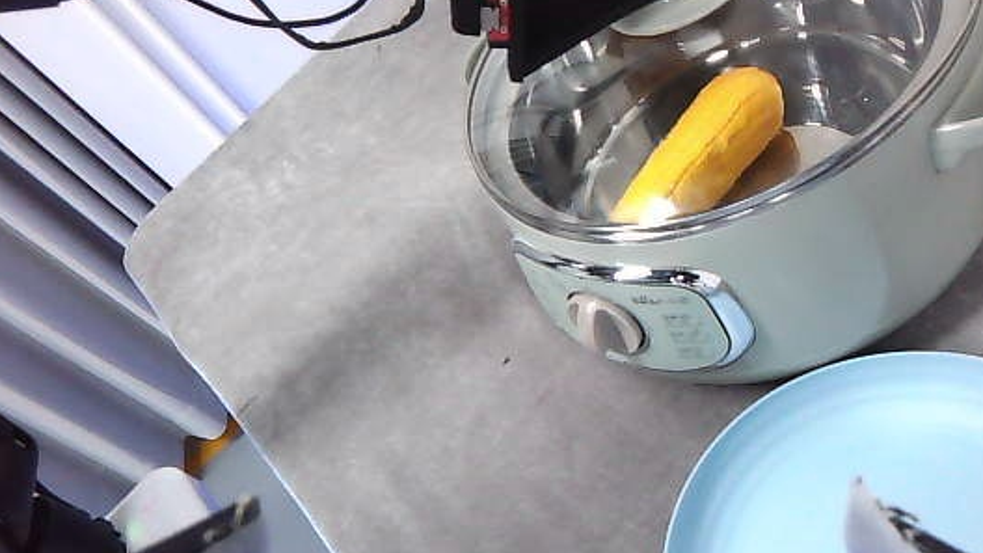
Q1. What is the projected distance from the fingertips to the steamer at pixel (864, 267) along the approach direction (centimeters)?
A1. About 22.6 cm

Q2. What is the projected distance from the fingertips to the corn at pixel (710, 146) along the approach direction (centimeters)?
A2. About 31.7 cm

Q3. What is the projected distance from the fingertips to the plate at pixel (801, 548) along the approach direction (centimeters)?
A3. About 20.3 cm

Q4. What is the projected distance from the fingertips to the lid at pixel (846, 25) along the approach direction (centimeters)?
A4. About 36.9 cm

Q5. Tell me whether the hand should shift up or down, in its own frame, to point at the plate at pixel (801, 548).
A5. Down

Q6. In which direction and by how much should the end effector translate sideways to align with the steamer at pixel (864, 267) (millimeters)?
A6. Right 126 mm

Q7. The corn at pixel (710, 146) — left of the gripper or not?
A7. No

